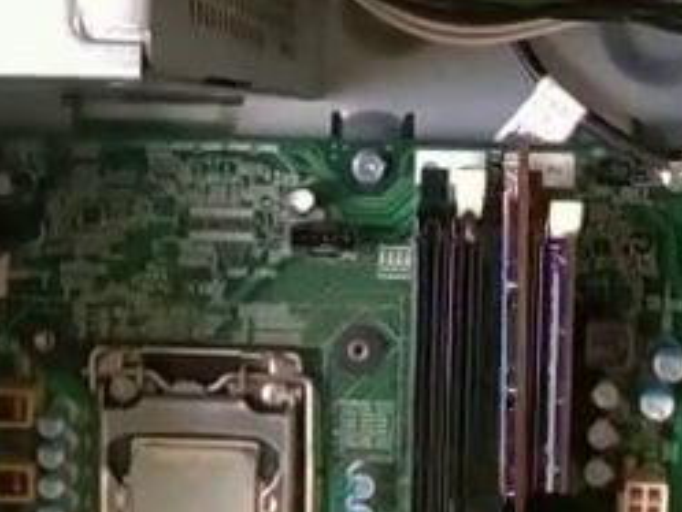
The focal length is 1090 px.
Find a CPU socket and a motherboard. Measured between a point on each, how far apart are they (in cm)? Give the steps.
CPU socket: pixel (206, 425), depth ≈ 25.3 cm
Motherboard: pixel (31, 403), depth ≈ 25.1 cm
Offset in the image plane ≈ 4.1 cm
Depth offset = 25.3 − 25.1 = 0.2 cm
Distance = √(offset in the image plane² + depth offset²) = √(4.1² + 0.2²) = 4.1 cm
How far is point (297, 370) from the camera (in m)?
0.253
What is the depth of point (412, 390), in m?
0.257
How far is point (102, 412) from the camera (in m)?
0.254
